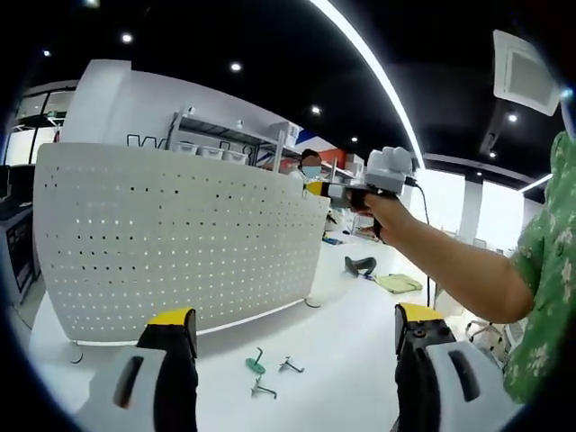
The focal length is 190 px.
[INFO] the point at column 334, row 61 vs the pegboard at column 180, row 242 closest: the pegboard at column 180, row 242
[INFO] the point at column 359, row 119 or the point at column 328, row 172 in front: the point at column 359, row 119
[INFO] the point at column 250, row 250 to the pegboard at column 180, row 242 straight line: 6.1 inches
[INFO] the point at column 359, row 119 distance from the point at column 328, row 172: 54.9 inches
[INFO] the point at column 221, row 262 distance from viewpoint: 13.9 inches
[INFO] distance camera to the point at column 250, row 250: 15.7 inches
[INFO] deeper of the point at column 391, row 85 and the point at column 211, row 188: the point at column 391, row 85
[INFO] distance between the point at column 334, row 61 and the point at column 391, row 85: 33.1 inches
